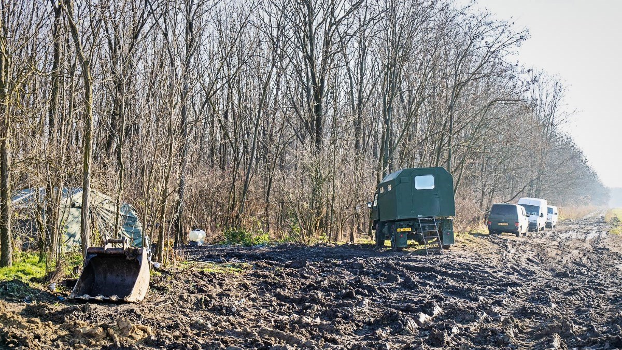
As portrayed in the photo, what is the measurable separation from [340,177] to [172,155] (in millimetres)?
12749

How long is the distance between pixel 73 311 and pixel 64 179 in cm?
453

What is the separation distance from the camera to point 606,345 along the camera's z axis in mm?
6922

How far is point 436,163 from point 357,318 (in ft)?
76.8

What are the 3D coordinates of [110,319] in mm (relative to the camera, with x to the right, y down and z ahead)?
(-2893, 2076, 8289)

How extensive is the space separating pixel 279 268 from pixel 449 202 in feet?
26.0

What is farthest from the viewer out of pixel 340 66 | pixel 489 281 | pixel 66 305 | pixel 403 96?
pixel 403 96

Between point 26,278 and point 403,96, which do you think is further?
point 403,96

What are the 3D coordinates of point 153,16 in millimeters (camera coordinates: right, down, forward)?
(-5563, -5590, 20281)

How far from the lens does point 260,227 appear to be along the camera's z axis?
86.8 ft

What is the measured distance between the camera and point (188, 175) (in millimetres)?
22703

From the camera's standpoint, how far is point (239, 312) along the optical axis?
31.3ft

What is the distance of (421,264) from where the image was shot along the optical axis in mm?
16422

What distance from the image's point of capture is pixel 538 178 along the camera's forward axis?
54.6 m

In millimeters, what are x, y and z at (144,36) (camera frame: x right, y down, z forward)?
(-4655, -3878, 16125)

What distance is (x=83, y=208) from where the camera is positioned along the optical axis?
34.9 ft

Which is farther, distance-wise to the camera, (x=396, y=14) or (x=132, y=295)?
(x=396, y=14)

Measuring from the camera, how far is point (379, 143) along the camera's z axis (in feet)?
125

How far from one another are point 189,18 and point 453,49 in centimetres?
2029

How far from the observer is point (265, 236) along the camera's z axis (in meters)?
23.9

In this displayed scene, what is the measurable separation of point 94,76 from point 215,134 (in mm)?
13651

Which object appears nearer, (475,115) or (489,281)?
(489,281)

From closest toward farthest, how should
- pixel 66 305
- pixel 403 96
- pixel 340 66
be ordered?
pixel 66 305, pixel 340 66, pixel 403 96
